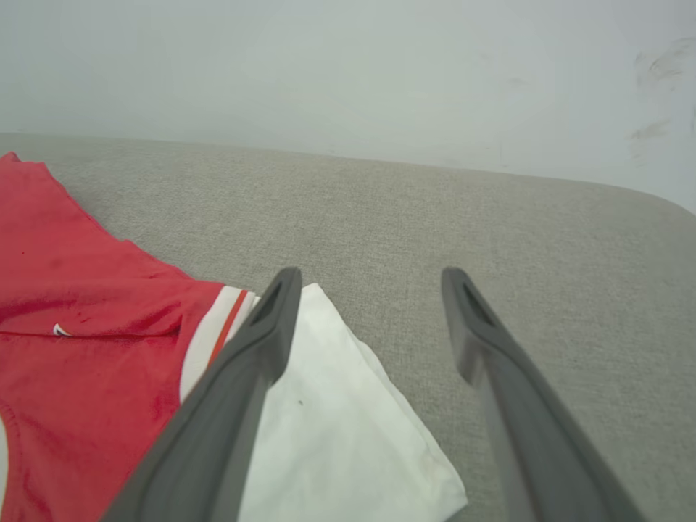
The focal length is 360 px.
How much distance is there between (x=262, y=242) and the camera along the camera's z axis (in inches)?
10.89

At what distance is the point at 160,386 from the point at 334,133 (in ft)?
1.606

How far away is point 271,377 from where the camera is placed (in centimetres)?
8.4

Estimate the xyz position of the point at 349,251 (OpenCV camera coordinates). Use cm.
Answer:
(0.2, -0.8, 26.9)

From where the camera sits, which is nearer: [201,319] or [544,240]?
[201,319]

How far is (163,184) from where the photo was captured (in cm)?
35.0

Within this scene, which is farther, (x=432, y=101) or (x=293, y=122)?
(x=293, y=122)

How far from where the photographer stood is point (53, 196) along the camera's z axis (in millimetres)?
277

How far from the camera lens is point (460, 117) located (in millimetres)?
523

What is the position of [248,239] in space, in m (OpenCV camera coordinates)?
(-0.077, -0.017, 0.279)

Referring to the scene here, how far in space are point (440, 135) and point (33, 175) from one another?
1.612 feet

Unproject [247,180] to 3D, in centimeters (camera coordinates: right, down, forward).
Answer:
(-10.0, -8.1, 35.9)

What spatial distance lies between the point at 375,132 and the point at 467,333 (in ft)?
1.746

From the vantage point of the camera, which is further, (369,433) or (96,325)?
(96,325)

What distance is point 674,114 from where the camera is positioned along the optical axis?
17.97 inches

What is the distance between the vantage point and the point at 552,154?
1.727ft

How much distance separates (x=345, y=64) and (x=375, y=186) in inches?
10.39

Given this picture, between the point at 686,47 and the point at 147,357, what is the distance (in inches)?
26.41

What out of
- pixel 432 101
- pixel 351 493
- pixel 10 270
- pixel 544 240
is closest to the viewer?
pixel 351 493

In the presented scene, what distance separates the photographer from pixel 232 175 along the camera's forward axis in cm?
36.7

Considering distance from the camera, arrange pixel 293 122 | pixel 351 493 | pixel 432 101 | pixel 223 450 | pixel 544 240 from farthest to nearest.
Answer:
pixel 293 122
pixel 432 101
pixel 544 240
pixel 351 493
pixel 223 450

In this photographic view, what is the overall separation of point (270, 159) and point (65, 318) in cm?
26.8

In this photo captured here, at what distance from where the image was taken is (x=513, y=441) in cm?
6.2
